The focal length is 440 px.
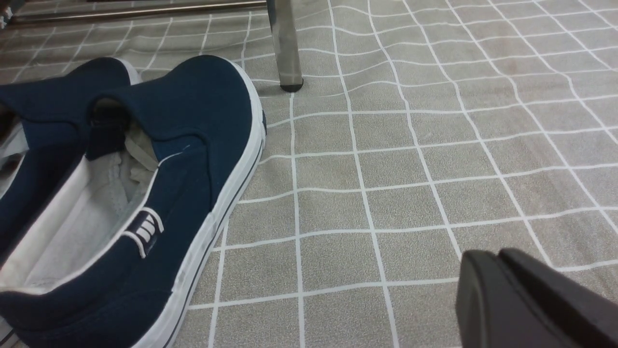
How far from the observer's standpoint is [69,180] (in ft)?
0.763

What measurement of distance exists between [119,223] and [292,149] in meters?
0.131

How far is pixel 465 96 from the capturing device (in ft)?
1.174

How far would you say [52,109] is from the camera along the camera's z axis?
0.275 m

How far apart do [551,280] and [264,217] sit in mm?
205

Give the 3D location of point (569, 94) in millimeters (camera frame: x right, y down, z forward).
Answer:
(207, -66, 350)

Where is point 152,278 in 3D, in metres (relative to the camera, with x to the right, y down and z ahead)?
(-0.073, 0.047, 0.206)

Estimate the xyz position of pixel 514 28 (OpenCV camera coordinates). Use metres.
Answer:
(0.200, -0.146, 0.429)

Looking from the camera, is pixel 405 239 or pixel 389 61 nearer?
pixel 405 239

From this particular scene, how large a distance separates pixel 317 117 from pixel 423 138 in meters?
0.085

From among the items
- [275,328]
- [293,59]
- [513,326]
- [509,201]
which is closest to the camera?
[513,326]

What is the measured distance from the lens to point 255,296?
0.246 m

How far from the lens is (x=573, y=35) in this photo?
413mm

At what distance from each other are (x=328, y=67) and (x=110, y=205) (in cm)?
23.1

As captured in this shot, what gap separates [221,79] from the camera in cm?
32.1

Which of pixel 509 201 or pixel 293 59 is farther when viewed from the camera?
pixel 293 59

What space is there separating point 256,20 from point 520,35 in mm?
273

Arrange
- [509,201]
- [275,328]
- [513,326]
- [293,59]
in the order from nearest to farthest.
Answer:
[513,326] < [275,328] < [509,201] < [293,59]

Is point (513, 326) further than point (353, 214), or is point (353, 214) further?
point (353, 214)

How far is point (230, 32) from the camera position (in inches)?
18.71

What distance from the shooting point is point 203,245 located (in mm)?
253

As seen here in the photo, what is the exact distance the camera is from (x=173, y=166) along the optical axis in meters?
0.245

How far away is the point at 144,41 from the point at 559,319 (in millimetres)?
484
